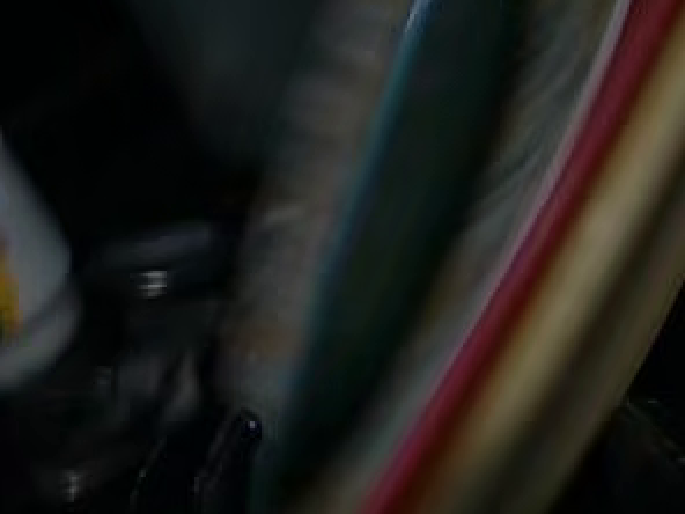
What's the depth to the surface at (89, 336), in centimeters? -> 37.6 cm
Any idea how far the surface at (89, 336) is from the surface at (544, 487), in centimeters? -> 31.1 cm
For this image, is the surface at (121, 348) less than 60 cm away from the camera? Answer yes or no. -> yes
